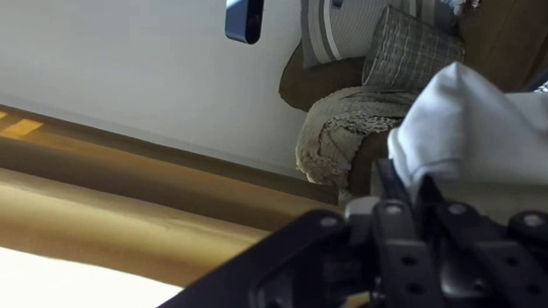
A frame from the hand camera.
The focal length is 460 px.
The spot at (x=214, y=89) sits 2.07 meters from the camera.
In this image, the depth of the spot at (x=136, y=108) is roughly 2.07 meters.
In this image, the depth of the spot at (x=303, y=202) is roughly 1.01 meters.
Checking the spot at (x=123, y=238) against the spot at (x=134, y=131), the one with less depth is the spot at (x=123, y=238).
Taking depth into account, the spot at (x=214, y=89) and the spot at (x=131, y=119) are 0.39 meters apart.
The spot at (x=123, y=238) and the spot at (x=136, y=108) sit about 1.38 meters from each other.
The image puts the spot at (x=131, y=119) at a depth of 2.09 meters.
